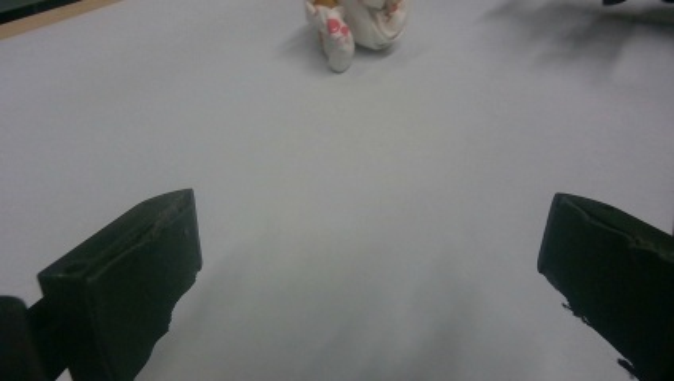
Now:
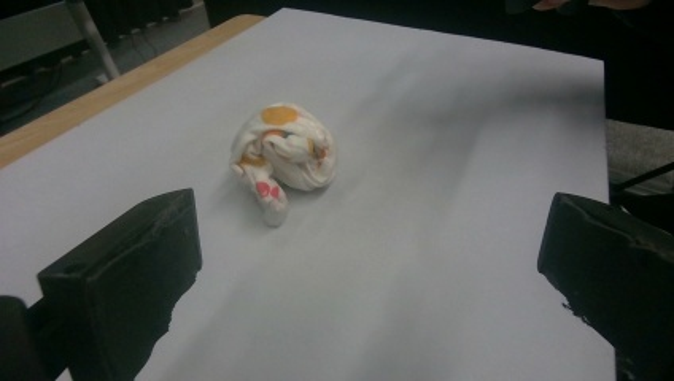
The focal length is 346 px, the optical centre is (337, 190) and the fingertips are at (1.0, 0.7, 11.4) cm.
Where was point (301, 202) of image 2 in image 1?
[365, 59]
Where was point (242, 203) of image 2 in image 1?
[308, 54]
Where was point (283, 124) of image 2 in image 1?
out of view
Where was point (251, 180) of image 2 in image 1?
[323, 18]
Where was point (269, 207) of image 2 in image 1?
[336, 45]
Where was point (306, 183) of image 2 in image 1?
[373, 36]
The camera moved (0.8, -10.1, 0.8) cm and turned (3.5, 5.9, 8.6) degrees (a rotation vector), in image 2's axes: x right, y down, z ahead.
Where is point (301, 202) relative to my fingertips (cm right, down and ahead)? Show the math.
Same point in image 1: (365, 59)
Lens distortion: small
Corrected for the turn = (365, 59) rotated by (-3.5, -5.9, -8.6) degrees = (311, 83)
Parallax in y = 83 - 202 = -119 px
Pixels from centre = 83 - 190 = -107 px
Depth = (focal length * move down - pixels from centre * move ahead) / parallax = (346 * (-10.1) - (-107) * 0.8) / (-119) = (-3494.6 - (-85.6)) / (-119) = -3409 / (-119) = 28.6 cm
Right of the camera = (x - centre x) * depth / focal length = (301 - 337) * 28.6 / 346 = -3.0 cm
Down from the camera = (y - centre y) * depth / focal length = (202 - 190) * 28.6 / 346 = 1.0 cm
From the fingertips = (right, down, depth) - fingertips = (-3.0, 1.0, 28.6) - (1.0, 0.7, 11.4) = (-4.0, 0.3, 17.2) cm
Between the fingers? no
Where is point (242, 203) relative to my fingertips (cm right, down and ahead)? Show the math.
Same point in image 1: (308, 54)
Lens distortion: small
Corrected for the turn = (308, 54) rotated by (-3.5, -5.9, -8.6) degrees = (254, 84)
Parallax in y = 84 - 203 = -119 px
Pixels from centre = 84 - 190 = -106 px
Depth = (focal length * move down - pixels from centre * move ahead) / parallax = (346 * (-10.1) - (-106) * 0.8) / (-119) = (-3494.6 - (-84.8)) / (-119) = -3409.8 / (-119) = 28.7 cm
Right of the camera = (x - centre x) * depth / focal length = (242 - 337) * 28.7 / 346 = -7.9 cm
Down from the camera = (y - centre y) * depth / focal length = (203 - 190) * 28.7 / 346 = 1.1 cm
From the fingertips = (right, down, depth) - fingertips = (-7.9, 1.1, 28.7) - (1.0, 0.7, 11.4) = (-8.9, 0.4, 17.3) cm
Between the fingers? no
